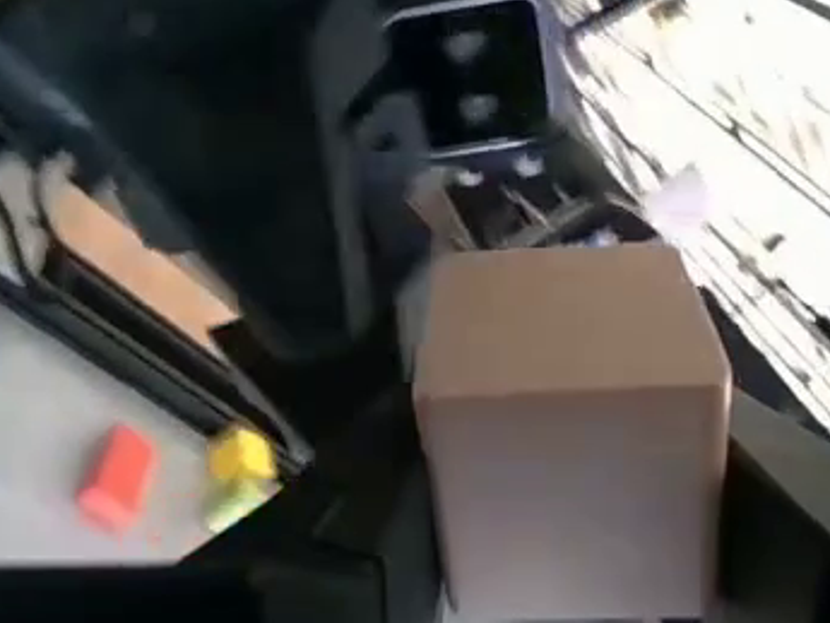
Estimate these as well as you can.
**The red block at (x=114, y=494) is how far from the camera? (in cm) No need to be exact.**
44

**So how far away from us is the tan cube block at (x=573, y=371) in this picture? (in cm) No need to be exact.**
8

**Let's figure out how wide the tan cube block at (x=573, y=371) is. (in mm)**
30

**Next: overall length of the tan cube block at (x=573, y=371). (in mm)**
43

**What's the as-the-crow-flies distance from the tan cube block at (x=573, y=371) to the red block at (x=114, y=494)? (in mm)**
435

